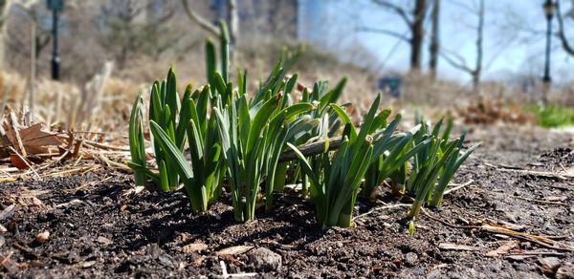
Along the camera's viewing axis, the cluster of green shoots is 73.1 cm out.
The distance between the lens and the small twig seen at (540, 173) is 97.8 cm.
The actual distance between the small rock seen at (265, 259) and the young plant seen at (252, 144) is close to 12.1 cm.
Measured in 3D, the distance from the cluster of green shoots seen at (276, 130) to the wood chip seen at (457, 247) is 21.3 cm.
